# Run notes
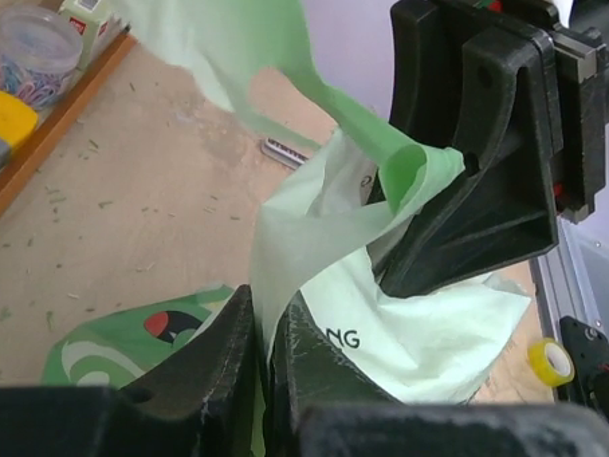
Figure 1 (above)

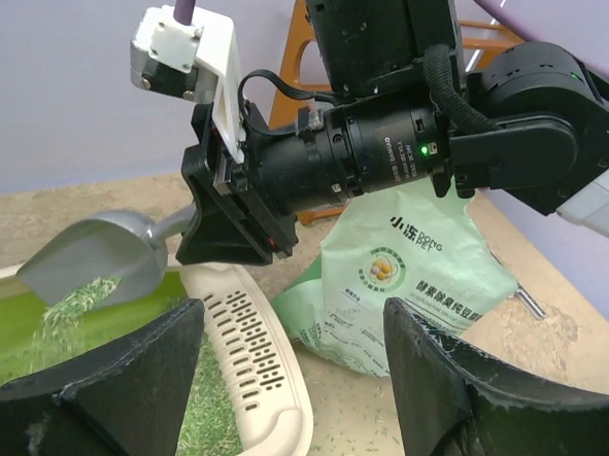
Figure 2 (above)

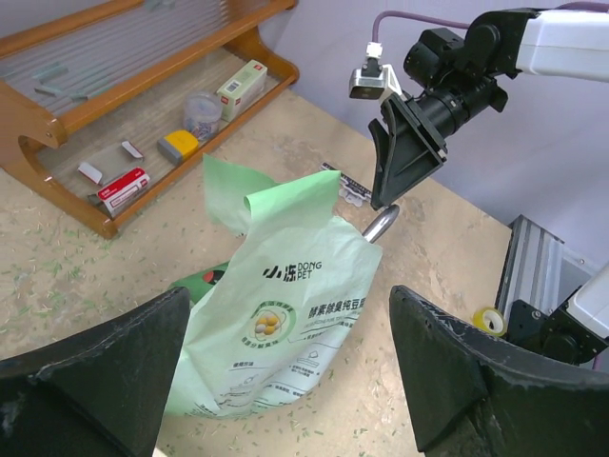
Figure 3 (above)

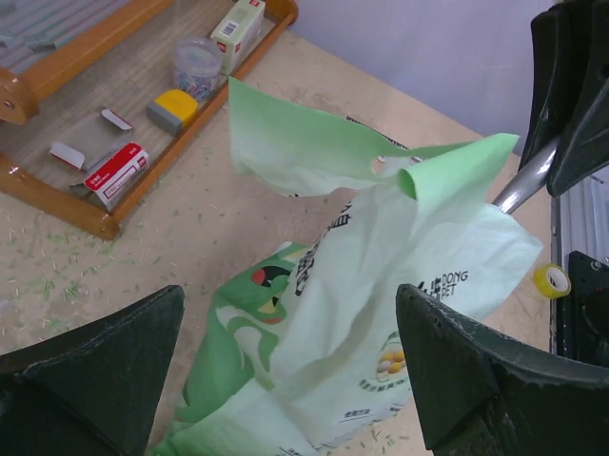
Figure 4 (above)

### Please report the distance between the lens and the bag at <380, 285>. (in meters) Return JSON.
{"answer_m": 0.195}

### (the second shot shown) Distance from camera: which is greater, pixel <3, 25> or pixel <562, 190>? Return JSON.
{"answer": "pixel <3, 25>"}

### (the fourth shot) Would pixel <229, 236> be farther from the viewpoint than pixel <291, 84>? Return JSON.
{"answer": false}

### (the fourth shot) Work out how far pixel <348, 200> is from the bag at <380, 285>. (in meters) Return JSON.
{"answer_m": 0.298}

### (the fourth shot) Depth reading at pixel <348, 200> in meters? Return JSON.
{"answer_m": 0.485}

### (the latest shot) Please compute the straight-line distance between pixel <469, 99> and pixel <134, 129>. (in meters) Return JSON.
{"answer_m": 0.528}

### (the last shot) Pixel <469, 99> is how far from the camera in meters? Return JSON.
{"answer_m": 0.628}

